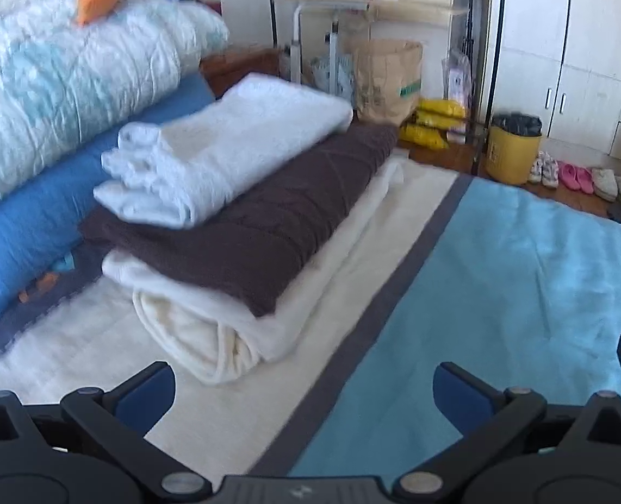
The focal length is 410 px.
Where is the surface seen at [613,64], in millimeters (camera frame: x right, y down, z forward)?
(1377, -880, 1301)

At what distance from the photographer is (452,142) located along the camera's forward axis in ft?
5.93

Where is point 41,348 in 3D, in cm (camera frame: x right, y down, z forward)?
(-31.8, 11.0, 39.1)

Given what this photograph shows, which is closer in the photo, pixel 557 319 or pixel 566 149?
pixel 557 319

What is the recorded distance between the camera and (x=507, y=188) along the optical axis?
66.4 cm

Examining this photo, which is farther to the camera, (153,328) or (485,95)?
(485,95)

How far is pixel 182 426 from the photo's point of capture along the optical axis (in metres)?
0.33

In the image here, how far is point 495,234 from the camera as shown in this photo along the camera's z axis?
1.851 ft

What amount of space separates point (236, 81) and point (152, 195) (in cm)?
92.1

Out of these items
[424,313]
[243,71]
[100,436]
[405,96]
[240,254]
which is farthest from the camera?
[405,96]

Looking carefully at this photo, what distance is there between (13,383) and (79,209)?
24.7 cm

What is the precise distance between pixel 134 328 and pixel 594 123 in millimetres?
2014

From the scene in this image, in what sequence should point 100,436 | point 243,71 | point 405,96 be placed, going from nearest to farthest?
point 100,436 → point 243,71 → point 405,96

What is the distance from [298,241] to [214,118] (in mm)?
209

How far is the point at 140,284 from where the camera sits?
40.9 cm

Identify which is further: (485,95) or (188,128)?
(485,95)

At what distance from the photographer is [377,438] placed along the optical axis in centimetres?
32.3

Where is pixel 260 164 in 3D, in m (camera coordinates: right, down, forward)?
(-0.050, -0.088, 0.396)

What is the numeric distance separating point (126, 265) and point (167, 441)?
0.655 ft

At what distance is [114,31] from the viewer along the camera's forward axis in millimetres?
444

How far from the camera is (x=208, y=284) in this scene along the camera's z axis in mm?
341

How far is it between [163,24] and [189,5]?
105 millimetres

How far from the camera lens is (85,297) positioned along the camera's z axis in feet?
1.52
